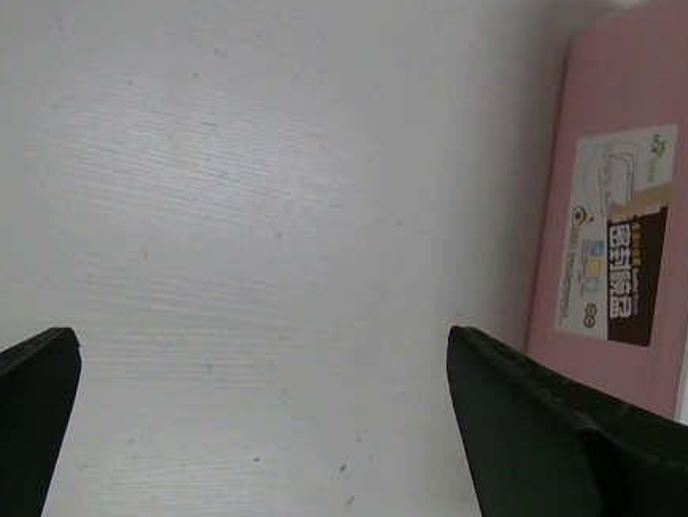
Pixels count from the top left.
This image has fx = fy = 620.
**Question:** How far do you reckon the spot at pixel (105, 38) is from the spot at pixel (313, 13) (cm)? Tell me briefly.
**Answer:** Between the spot at pixel (105, 38) and the spot at pixel (313, 13), the distance is 13.5 cm.

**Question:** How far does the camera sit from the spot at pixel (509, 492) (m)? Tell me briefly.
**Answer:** Measured from the camera, the spot at pixel (509, 492) is 0.113 m away.

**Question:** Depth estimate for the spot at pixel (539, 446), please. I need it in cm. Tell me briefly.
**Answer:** The range from the camera to the spot at pixel (539, 446) is 10.1 cm.

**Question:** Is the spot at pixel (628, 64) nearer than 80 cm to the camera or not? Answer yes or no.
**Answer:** yes

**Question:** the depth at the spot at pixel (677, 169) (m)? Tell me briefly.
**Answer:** Measured from the camera, the spot at pixel (677, 169) is 0.425 m away.

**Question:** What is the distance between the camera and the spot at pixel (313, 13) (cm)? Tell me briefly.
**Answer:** The depth of the spot at pixel (313, 13) is 40.0 cm.

